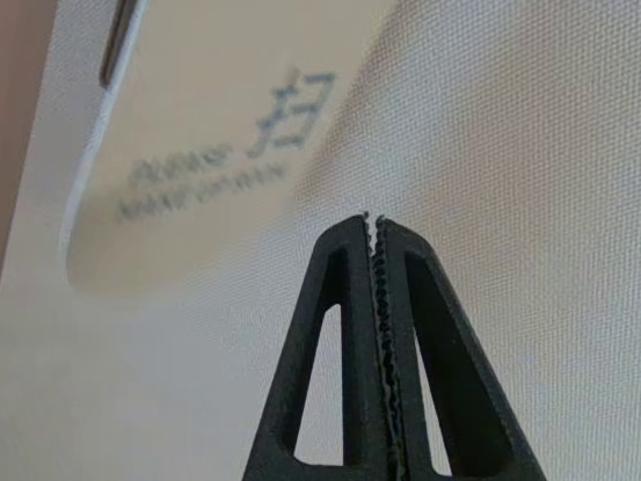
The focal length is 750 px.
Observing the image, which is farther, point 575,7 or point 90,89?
point 90,89

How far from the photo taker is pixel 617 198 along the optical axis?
0.237m

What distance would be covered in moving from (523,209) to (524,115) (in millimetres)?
32

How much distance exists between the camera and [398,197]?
26.9 centimetres

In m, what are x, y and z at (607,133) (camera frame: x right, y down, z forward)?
(0.087, -0.032, 0.231)

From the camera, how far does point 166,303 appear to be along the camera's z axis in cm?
33.7

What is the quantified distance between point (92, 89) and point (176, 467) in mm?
196

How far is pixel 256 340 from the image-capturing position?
32.4 cm

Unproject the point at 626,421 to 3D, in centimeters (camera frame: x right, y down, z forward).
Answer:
(10.9, 6.5, 26.6)

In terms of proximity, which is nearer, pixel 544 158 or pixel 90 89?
pixel 544 158

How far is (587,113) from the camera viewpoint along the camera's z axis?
0.231 m

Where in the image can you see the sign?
[203, 128]

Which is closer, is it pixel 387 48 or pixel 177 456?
pixel 387 48

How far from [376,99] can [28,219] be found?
7.38 inches

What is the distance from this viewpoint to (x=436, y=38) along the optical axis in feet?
0.792

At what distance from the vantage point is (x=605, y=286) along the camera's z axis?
0.250 m

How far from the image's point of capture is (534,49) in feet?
0.753

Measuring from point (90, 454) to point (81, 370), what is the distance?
2.34 inches
